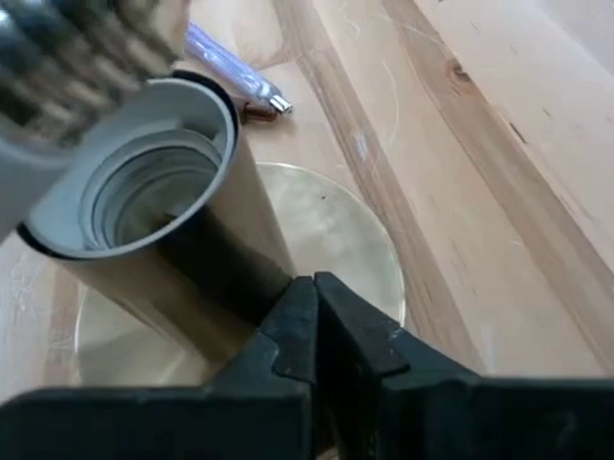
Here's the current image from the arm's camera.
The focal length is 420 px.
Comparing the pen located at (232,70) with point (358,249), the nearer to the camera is point (358,249).
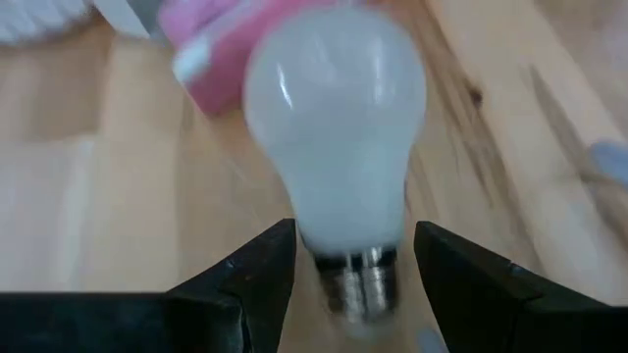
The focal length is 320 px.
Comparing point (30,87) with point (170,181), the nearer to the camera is point (170,181).
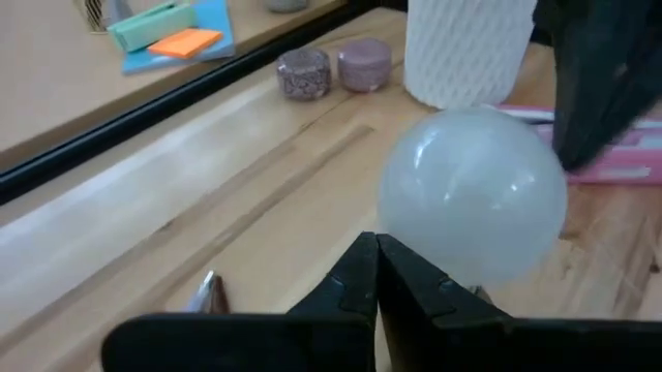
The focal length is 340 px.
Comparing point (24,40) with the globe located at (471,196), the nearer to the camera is the globe located at (471,196).
